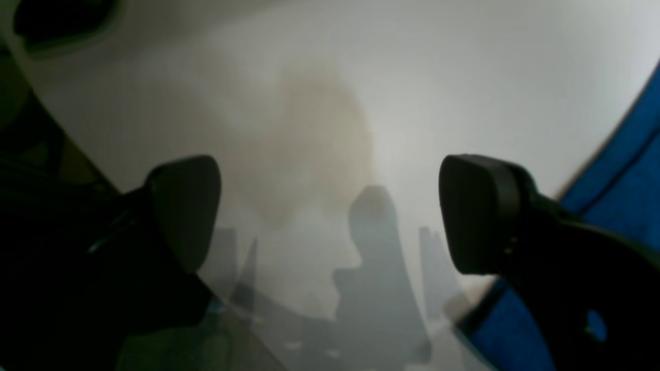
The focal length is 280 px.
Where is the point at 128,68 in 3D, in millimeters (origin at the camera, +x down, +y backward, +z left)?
(-98, -227, 170)

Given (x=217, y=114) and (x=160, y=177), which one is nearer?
(x=160, y=177)

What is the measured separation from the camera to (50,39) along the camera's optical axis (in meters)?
0.24

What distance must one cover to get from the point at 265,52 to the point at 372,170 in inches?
4.90

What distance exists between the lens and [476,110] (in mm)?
175

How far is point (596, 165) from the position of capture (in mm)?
157

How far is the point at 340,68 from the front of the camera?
198 mm

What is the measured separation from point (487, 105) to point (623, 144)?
7.7cm

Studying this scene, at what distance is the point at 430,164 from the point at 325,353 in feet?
0.41

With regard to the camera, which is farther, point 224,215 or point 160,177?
point 224,215

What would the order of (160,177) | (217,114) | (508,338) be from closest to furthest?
(160,177) < (508,338) < (217,114)

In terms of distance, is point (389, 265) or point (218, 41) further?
point (218, 41)

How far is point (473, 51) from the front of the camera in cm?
18.5

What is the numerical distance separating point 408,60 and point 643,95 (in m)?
0.14

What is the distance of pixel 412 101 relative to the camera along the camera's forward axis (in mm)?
183

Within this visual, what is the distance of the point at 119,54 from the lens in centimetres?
23.2

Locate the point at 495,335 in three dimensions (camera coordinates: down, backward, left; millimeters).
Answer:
(77, -145, -83)

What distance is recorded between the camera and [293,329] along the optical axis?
162 millimetres

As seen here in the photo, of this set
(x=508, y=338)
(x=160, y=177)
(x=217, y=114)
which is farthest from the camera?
(x=217, y=114)

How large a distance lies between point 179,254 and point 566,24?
250 mm

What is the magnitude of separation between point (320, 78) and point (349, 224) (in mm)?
106

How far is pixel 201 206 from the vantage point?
0.09 m

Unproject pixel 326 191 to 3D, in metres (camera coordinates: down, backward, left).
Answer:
(0.002, -0.178, 0.006)
